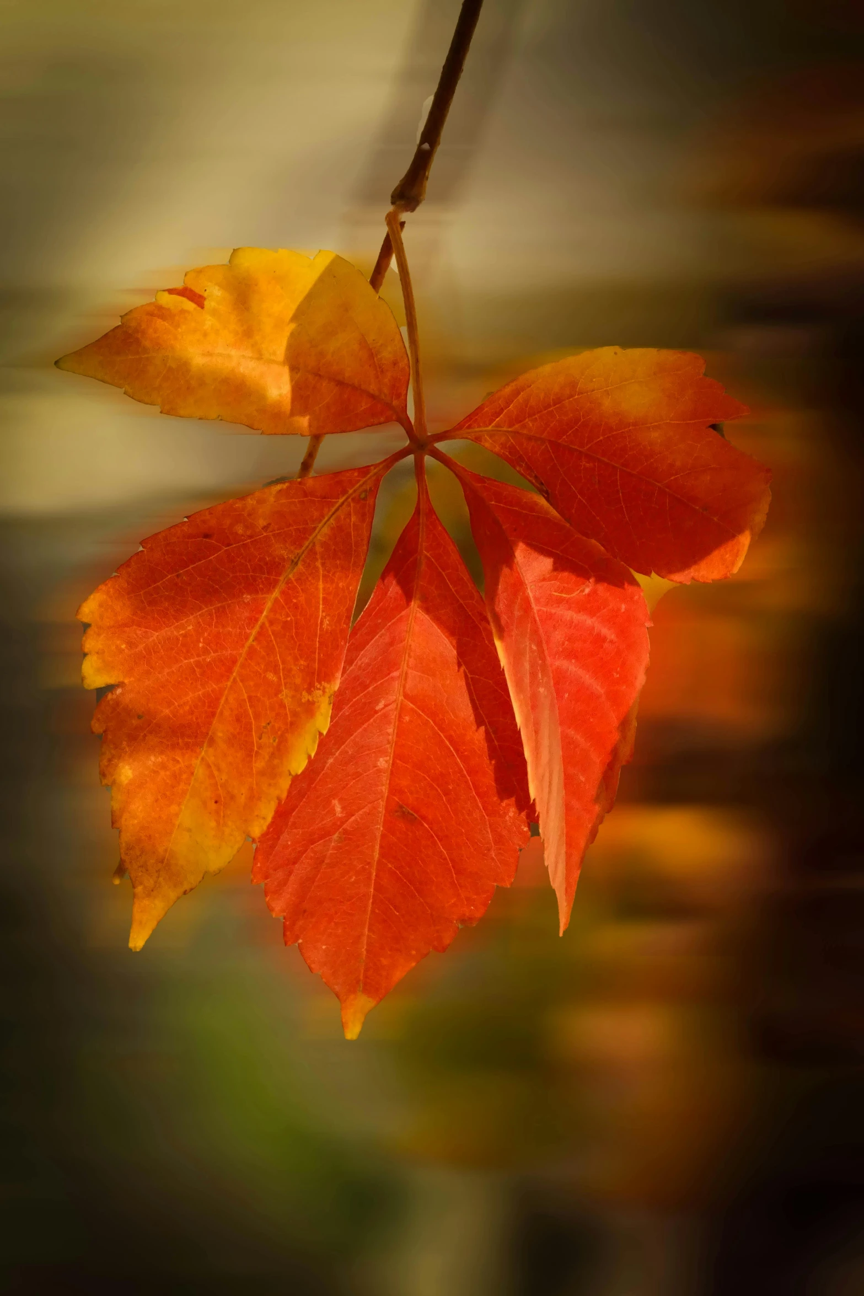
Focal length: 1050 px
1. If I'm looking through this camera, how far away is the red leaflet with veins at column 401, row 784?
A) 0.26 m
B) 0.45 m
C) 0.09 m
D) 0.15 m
D) 0.15 m
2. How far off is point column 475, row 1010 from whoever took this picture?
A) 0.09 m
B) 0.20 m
B) 0.20 m
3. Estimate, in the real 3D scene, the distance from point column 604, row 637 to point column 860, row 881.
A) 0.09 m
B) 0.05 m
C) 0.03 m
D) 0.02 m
A) 0.09 m
